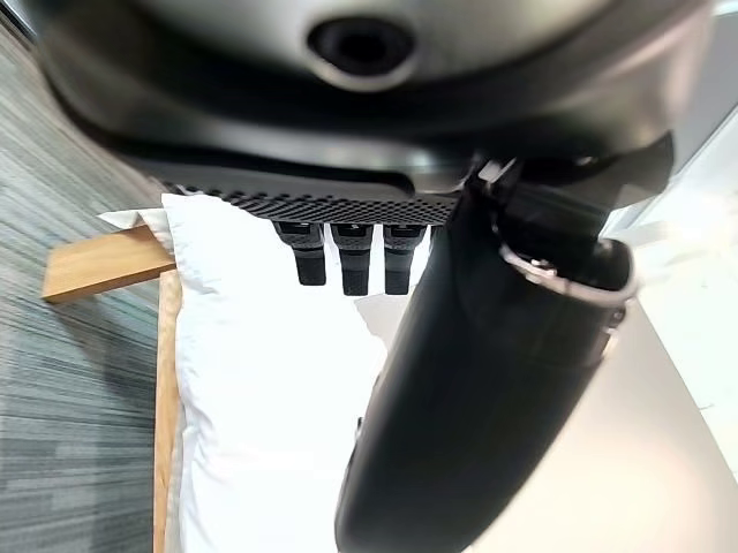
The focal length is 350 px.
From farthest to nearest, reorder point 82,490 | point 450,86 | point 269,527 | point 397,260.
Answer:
point 82,490 → point 269,527 → point 397,260 → point 450,86

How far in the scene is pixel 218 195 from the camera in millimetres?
64

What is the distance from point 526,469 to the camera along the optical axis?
6.7 cm

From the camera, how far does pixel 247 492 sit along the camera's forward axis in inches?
23.15

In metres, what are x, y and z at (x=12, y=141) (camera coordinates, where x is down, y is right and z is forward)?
(-0.380, -0.956, 0.872)

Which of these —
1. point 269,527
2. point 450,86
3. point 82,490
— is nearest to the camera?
point 450,86

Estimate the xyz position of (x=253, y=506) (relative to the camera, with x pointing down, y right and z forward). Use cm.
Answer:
(35.9, -22.1, 58.0)

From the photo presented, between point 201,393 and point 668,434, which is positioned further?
point 668,434

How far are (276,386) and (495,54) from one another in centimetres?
68.9

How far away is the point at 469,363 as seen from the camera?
0.060 meters

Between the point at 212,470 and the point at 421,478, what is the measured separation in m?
0.667

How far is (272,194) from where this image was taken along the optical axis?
6.4 cm

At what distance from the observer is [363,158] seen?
0.052m

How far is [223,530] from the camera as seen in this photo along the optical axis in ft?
1.838

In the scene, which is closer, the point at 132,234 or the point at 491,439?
the point at 491,439

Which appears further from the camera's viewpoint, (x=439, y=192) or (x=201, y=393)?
(x=201, y=393)

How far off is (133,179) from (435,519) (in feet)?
5.346

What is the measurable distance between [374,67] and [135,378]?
4.137 ft

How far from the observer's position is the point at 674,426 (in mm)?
1016

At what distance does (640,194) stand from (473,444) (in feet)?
0.167

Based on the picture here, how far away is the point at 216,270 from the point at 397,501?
0.747 m

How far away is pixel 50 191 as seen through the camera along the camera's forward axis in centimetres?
94.1

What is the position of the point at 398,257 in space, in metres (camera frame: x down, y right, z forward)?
(-0.015, 0.006, 0.164)
